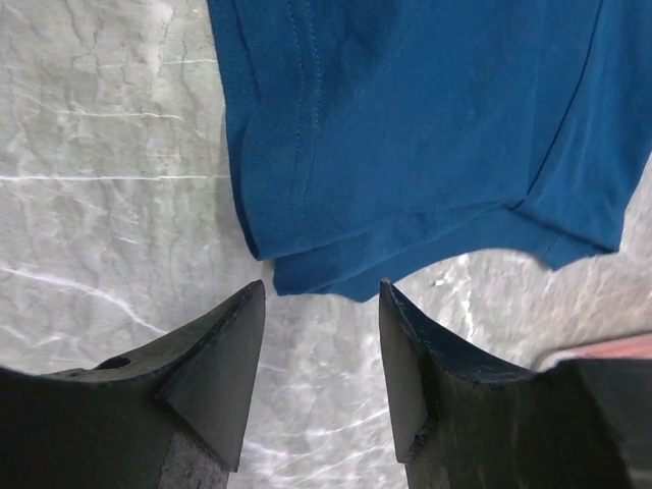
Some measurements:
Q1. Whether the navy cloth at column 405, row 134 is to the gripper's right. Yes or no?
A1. yes

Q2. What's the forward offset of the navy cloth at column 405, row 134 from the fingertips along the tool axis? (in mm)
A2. 61 mm

